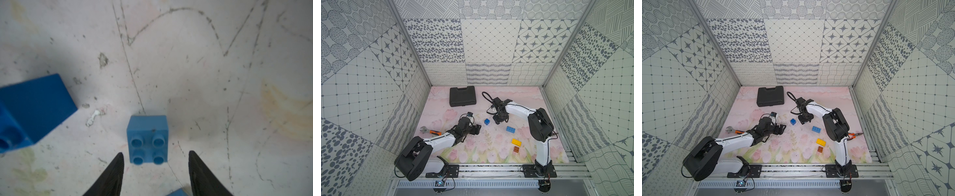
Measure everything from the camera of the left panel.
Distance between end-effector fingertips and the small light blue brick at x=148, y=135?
2.7cm in a straight line.

